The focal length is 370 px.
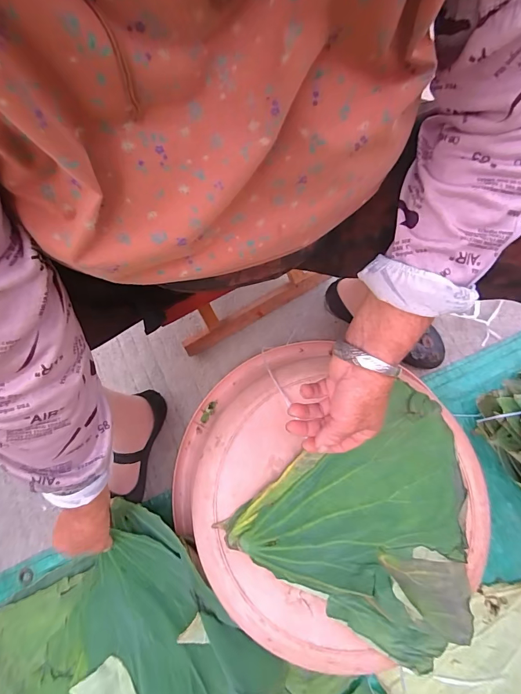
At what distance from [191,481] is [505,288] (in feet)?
1.660

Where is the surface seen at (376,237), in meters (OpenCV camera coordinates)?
(0.120, -0.114, 0.381)

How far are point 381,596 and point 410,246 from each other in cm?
35.3

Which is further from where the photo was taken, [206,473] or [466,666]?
[466,666]

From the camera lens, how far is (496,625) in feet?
1.763

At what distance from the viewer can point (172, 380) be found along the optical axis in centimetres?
65.4

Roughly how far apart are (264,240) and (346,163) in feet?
0.239

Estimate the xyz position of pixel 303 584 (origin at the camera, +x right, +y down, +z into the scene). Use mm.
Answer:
(48, 264, 403)

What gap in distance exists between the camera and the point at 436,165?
28.1 centimetres

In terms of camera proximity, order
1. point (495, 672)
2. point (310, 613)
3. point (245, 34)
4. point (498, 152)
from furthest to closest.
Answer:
point (495, 672) > point (310, 613) > point (498, 152) > point (245, 34)

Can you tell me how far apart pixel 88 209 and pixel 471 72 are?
0.262m

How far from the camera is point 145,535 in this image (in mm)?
534

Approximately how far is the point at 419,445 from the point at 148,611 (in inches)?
17.66

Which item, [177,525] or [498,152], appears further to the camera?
[177,525]

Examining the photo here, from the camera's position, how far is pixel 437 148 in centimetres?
28.3

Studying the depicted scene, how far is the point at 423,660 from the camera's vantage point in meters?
0.394

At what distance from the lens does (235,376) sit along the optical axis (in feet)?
2.125

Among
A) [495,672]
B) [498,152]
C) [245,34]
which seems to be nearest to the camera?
[245,34]

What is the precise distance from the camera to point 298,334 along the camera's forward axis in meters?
0.678

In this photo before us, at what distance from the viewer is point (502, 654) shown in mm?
532

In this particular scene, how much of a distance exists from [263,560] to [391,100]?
42.4 centimetres

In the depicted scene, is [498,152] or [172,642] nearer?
[498,152]

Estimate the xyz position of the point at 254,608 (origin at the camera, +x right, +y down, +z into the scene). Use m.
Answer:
(-0.006, 0.294, 0.407)
